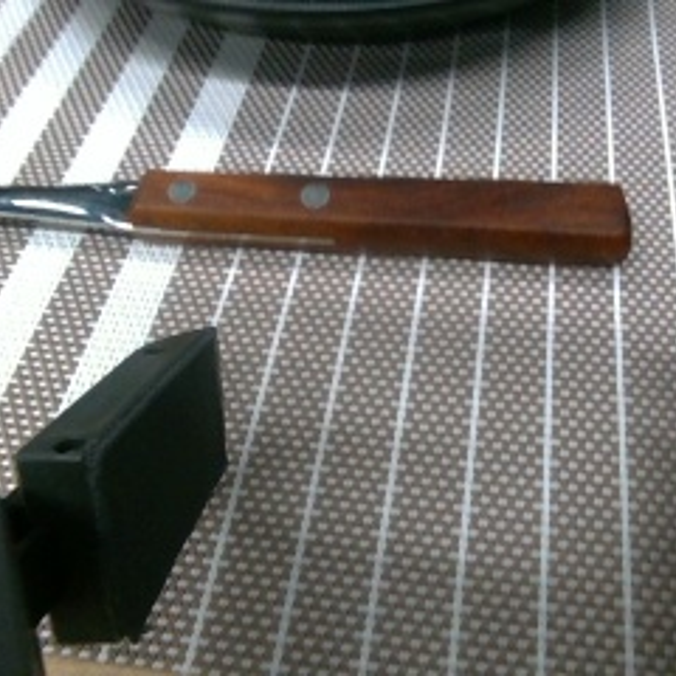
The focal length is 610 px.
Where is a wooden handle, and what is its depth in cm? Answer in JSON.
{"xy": [525, 221], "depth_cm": 11.9}
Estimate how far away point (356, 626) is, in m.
0.09
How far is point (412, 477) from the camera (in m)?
0.10
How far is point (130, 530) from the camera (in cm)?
6.7
